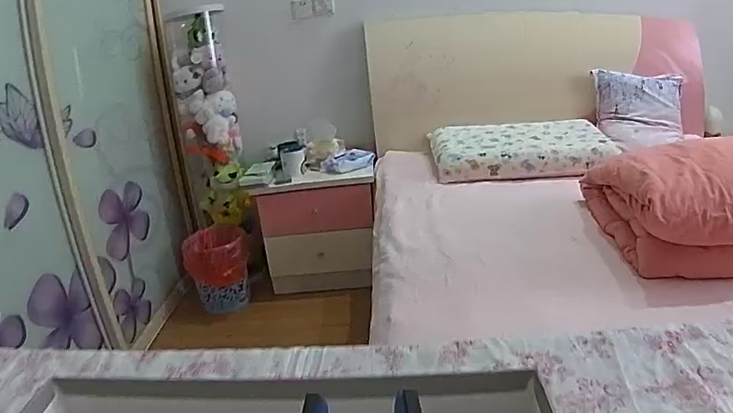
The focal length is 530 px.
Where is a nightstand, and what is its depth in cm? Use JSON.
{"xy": [317, 217], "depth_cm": 195.0}
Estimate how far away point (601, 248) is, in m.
1.180
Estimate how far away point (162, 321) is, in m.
1.968
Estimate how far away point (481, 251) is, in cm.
123.8
